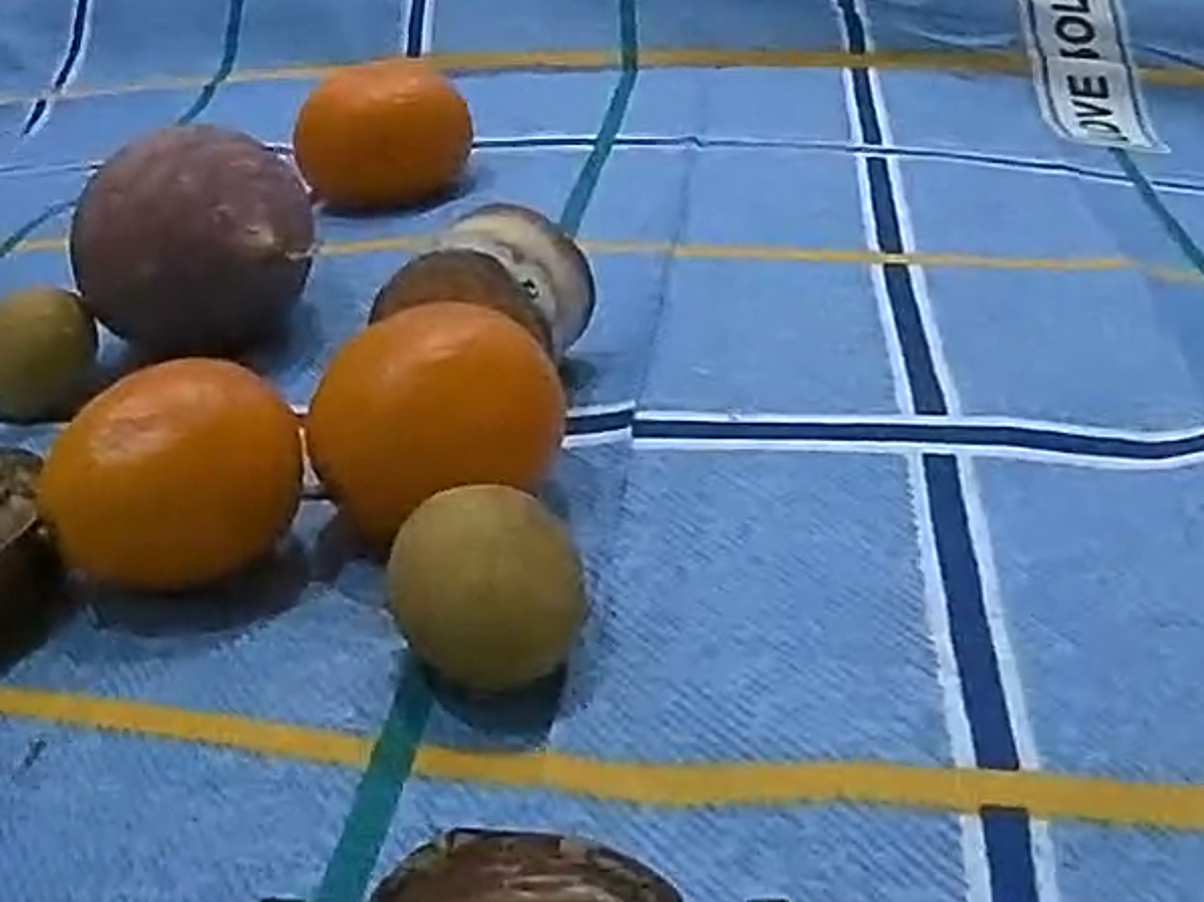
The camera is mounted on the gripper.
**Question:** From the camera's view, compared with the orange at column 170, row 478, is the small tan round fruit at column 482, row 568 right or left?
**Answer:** right

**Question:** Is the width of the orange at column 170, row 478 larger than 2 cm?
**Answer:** Yep.

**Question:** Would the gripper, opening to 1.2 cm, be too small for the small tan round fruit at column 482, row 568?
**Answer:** Yep.

